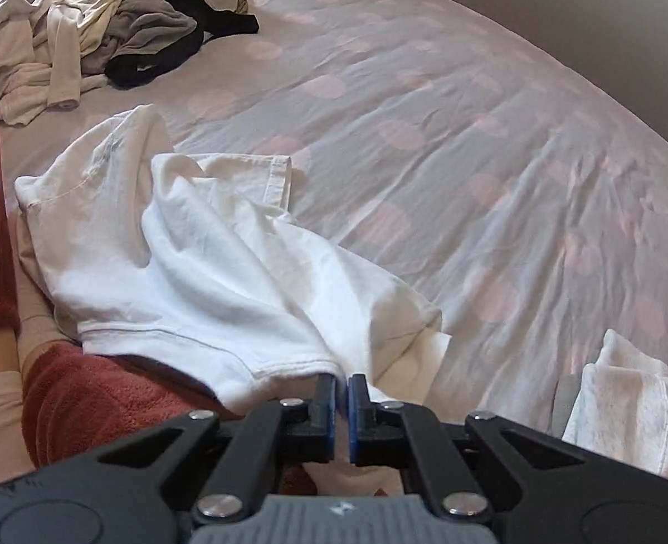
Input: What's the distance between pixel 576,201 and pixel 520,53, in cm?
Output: 62.1
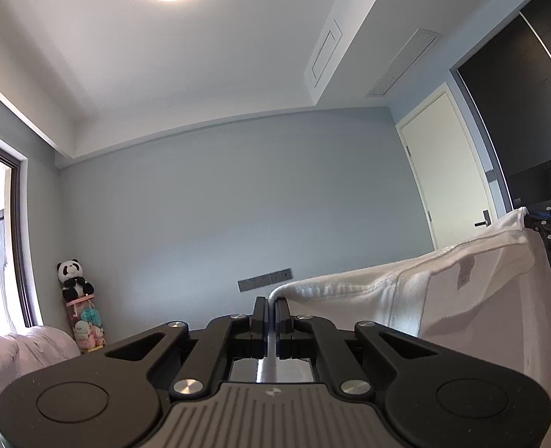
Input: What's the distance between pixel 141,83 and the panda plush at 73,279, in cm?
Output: 160.9
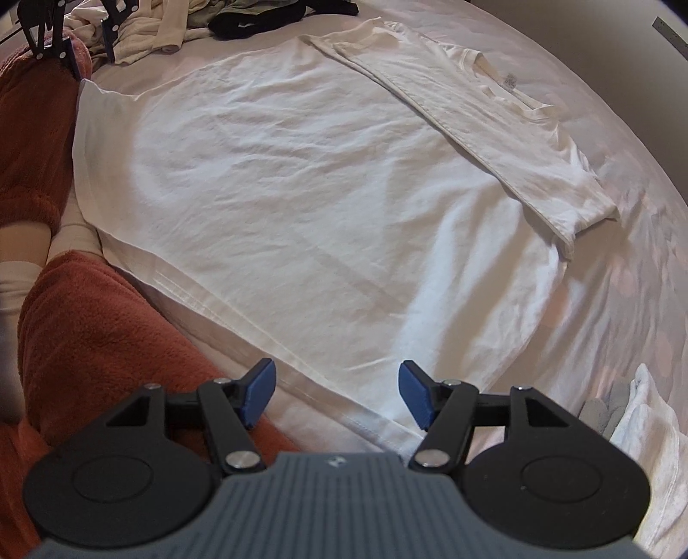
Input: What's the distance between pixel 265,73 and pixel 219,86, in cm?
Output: 6.4
